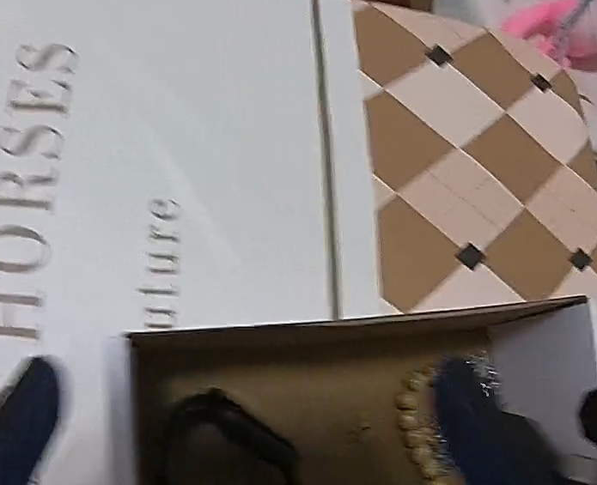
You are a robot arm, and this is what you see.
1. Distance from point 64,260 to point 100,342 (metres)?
0.037 metres
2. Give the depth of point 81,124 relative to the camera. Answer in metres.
0.221 metres
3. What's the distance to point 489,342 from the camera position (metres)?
0.247 metres
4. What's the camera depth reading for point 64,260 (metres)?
0.204 metres
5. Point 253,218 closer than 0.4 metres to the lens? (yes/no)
Yes
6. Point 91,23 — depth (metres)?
0.236 metres
